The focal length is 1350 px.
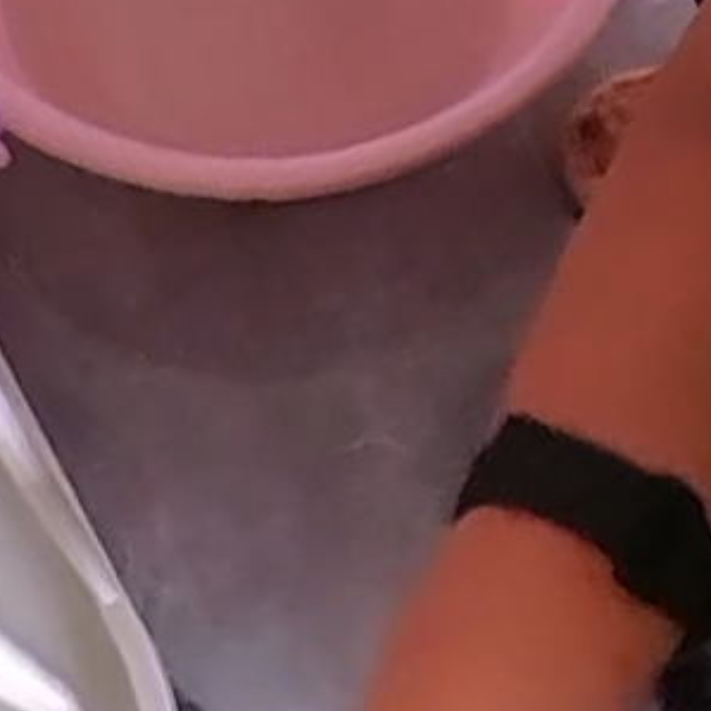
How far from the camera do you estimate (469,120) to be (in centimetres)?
60.7

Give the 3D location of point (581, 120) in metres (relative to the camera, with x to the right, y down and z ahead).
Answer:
(0.119, -0.124, 0.707)

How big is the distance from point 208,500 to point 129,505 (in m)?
0.038

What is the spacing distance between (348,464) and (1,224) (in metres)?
0.206

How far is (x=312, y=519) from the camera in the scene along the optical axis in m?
0.637

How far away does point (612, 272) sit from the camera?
34.5cm

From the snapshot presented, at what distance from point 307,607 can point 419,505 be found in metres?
0.071

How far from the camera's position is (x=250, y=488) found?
651mm

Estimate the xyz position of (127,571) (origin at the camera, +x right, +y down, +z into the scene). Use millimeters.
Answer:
(-106, 100, 630)

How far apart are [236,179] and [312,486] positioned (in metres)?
0.153

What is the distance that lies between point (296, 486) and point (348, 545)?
40mm

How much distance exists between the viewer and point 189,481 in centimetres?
65.8

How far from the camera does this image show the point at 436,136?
602mm

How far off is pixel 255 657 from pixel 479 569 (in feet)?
1.101

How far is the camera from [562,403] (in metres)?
0.346

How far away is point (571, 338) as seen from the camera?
346mm

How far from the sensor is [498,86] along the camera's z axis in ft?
2.012

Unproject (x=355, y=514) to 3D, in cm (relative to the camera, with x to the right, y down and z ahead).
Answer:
(0.0, 7.5, 63.7)

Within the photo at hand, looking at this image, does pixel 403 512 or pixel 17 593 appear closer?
pixel 17 593
